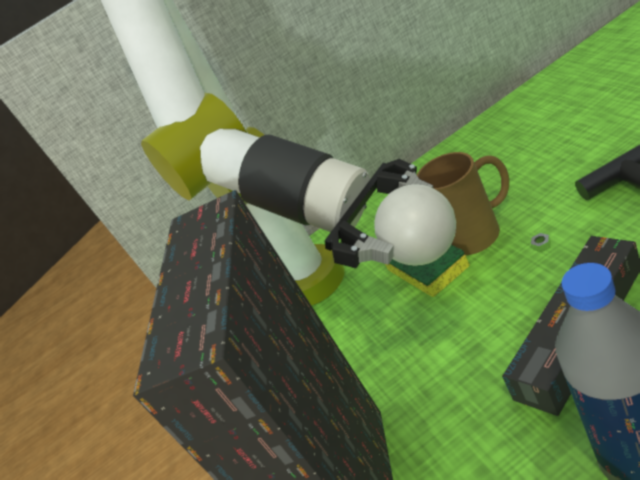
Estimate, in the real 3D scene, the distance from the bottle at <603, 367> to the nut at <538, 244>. 33.2cm
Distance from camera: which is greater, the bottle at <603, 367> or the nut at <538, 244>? the nut
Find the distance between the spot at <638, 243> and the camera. 69.5cm
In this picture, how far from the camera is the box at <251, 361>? 40.3cm
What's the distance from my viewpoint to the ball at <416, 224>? 51.1cm
